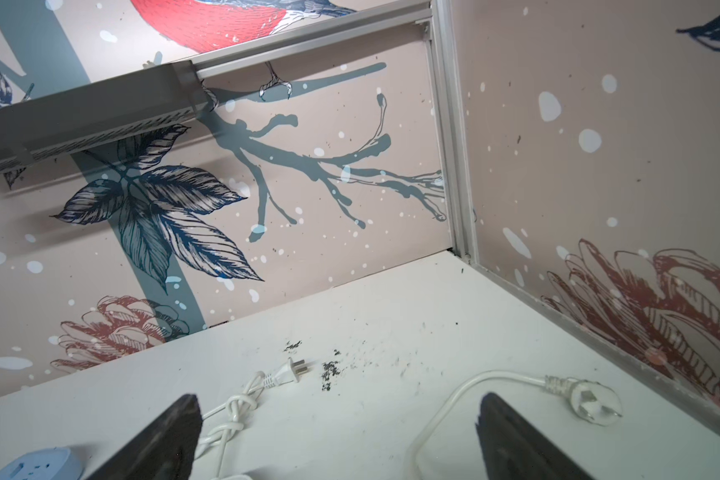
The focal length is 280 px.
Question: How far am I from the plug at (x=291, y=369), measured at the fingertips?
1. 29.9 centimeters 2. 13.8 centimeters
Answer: 1.

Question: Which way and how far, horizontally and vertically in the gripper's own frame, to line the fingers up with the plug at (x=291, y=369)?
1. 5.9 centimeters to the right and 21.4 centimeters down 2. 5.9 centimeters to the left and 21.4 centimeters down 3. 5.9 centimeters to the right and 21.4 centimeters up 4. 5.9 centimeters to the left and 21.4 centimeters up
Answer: 2.

